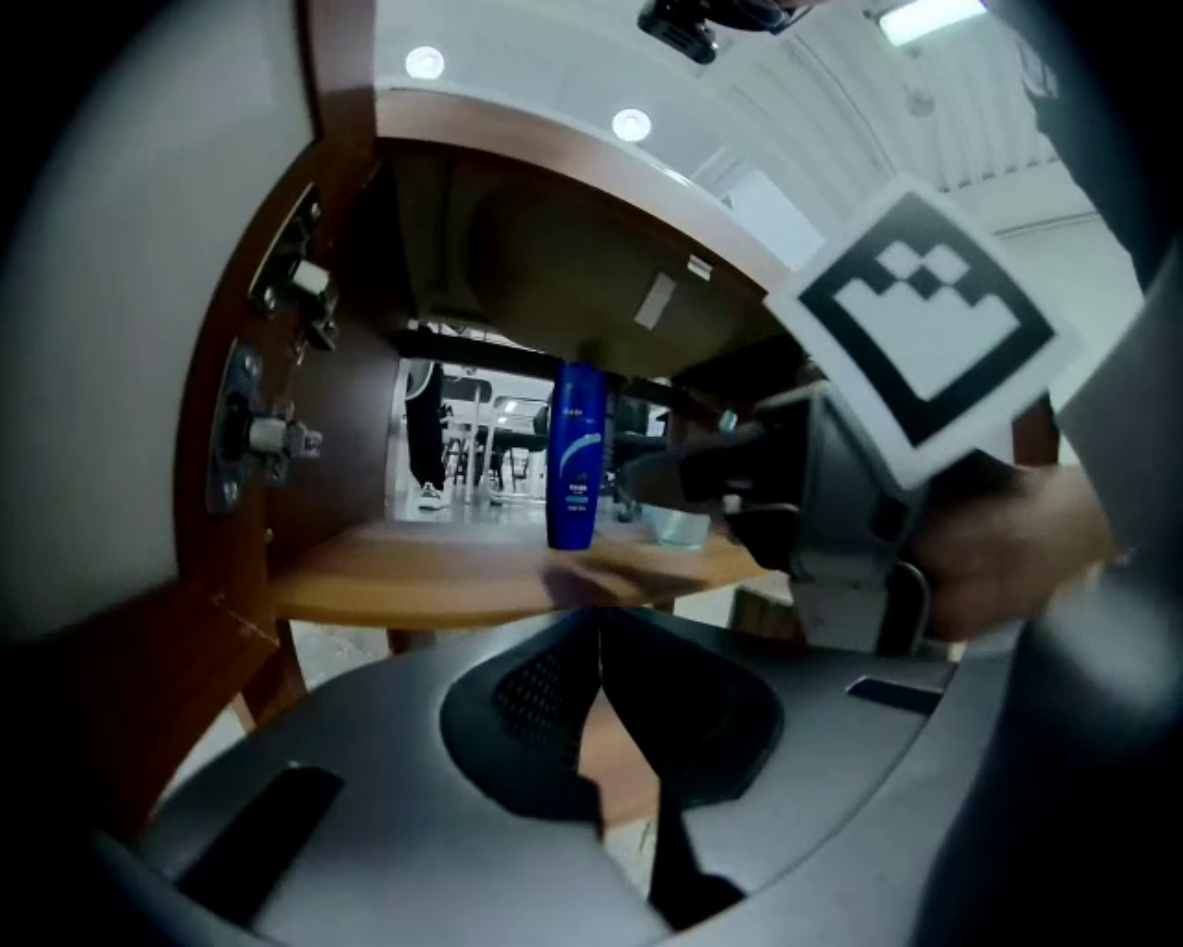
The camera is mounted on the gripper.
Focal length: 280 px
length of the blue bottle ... 7.3 inches
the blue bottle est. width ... 2.0 inches
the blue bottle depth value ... 10.4 inches
